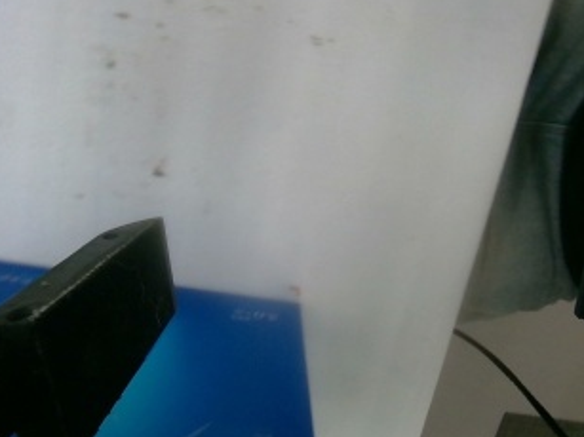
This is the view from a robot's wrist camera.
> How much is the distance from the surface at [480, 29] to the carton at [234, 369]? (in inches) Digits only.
11.1
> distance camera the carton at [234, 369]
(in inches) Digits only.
9.7
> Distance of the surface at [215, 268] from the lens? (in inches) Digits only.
12.8
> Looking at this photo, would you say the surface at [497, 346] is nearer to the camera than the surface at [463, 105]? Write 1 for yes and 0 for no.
0
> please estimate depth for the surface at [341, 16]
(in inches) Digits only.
10.9
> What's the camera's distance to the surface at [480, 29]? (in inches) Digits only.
11.1
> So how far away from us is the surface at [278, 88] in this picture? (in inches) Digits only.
11.4
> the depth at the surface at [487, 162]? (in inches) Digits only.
12.2
